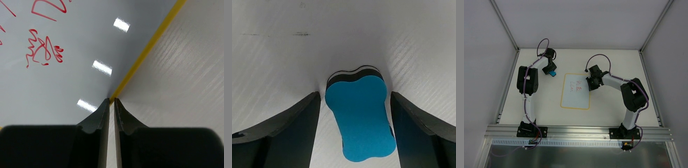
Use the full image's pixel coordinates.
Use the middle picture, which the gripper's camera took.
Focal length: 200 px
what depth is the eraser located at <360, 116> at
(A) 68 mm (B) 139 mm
(B)

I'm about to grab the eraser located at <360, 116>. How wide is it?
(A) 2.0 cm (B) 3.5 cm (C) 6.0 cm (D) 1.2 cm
(B)

